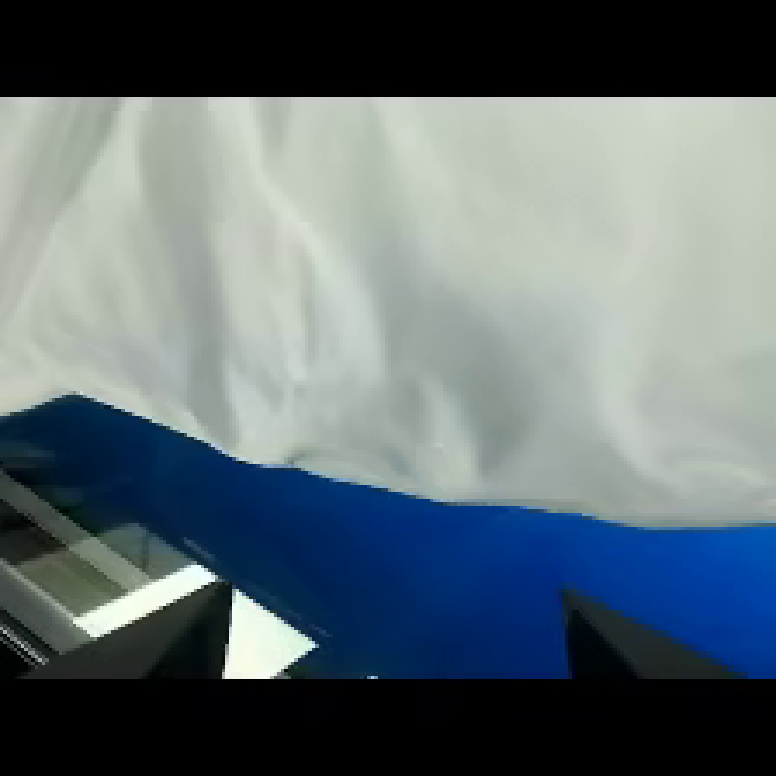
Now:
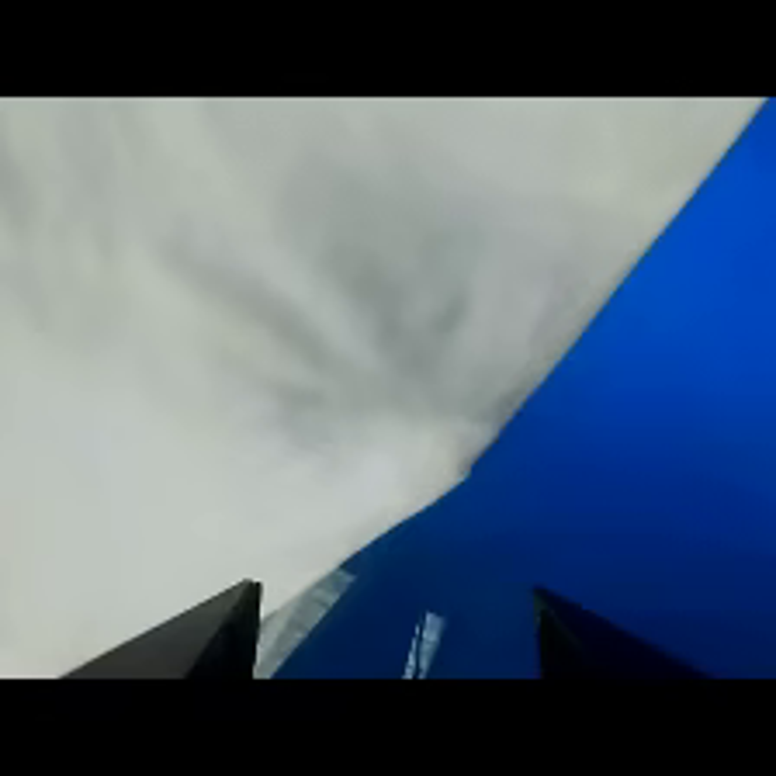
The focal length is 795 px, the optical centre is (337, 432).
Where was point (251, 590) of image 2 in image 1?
on the gripper
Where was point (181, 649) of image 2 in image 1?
on the gripper
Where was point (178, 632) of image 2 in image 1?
on the gripper
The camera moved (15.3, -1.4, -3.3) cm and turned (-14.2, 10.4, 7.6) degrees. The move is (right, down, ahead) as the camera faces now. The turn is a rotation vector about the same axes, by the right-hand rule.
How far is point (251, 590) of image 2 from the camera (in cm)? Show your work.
Same point in image 1: it moves with the camera, so can't triangulate
Depth by eye ≈ 15.9 cm
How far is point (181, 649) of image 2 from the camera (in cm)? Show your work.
Same point in image 1: it moves with the camera, so can't triangulate
Depth by eye ≈ 12.4 cm
